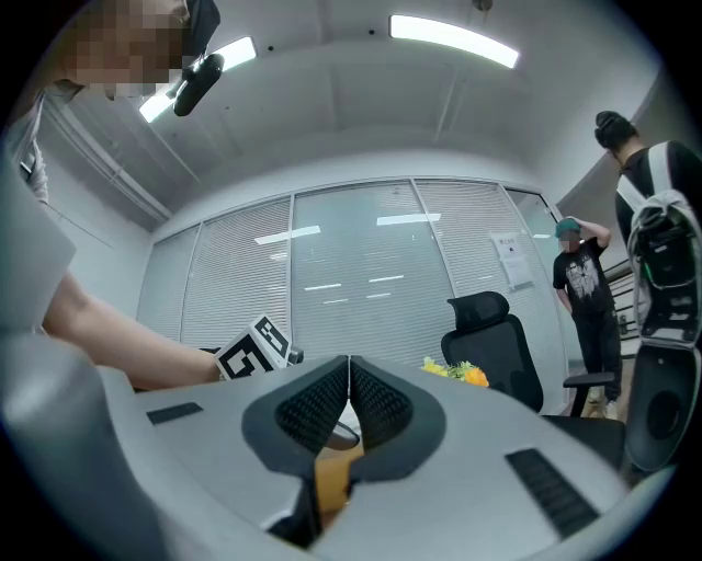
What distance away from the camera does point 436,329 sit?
0.928m

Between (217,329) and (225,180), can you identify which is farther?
(225,180)

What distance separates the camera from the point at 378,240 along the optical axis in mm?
1158

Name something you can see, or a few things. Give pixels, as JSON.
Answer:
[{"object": "flowers", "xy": [457, 373]}]

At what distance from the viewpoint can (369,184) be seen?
1359 millimetres

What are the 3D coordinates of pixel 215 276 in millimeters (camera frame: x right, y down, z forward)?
(-1148, 4, 1133)

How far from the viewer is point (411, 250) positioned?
1119mm

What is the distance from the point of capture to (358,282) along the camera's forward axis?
106.1cm

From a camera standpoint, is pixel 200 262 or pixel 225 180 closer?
pixel 200 262

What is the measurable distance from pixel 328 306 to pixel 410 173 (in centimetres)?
141.0

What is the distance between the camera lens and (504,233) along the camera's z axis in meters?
1.127

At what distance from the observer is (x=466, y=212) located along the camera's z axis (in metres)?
1.219

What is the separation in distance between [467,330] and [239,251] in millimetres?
1612

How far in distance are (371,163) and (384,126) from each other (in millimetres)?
967

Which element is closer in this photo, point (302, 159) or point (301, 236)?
point (301, 236)

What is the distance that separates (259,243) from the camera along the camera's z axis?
3.972 ft

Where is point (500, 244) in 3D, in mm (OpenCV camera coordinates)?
(1211, -260, 1091)

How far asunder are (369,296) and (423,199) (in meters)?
0.957
